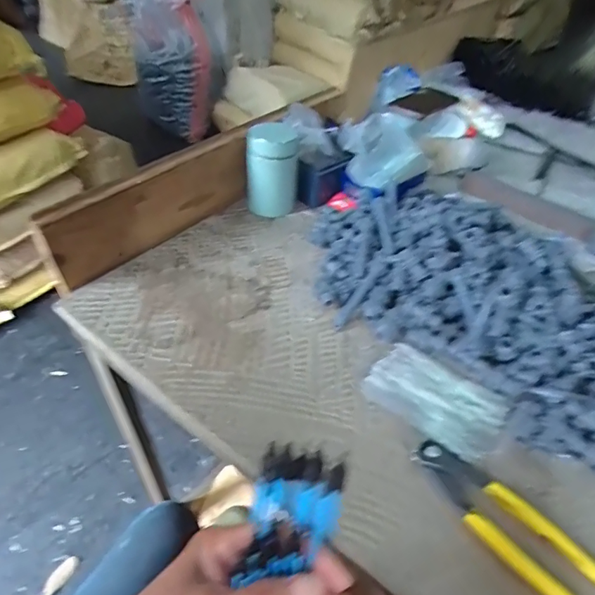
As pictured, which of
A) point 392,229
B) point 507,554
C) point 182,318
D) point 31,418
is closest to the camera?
point 507,554

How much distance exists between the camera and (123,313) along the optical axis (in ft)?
1.599

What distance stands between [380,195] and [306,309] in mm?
203

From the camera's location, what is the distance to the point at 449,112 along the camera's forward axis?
846 mm

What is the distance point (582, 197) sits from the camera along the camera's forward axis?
2.365 ft

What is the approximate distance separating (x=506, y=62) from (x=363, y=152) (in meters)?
0.574

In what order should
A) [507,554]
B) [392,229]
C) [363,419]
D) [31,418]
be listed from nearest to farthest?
[507,554] → [363,419] → [392,229] → [31,418]

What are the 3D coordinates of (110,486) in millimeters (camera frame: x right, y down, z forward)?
(-452, 457, 1090)

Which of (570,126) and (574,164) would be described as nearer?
(574,164)

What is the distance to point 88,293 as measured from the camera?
0.503 metres

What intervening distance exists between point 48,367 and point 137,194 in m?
1.032

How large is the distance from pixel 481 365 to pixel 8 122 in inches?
53.81

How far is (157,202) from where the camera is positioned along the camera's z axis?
53.9 centimetres

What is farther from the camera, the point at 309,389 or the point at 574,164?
the point at 574,164

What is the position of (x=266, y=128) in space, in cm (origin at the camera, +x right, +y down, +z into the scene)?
(-4.1, -22.9, 61.0)

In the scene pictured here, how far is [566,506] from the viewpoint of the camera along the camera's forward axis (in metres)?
0.366

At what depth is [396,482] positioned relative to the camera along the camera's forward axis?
36.4 centimetres

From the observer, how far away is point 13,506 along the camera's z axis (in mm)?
1046

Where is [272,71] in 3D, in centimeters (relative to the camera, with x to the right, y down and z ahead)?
(-12.6, -114.3, 227.7)

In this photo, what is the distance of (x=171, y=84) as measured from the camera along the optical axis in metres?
2.276

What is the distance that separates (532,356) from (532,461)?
103 millimetres

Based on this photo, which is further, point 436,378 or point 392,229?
point 392,229

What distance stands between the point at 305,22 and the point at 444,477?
266.4cm
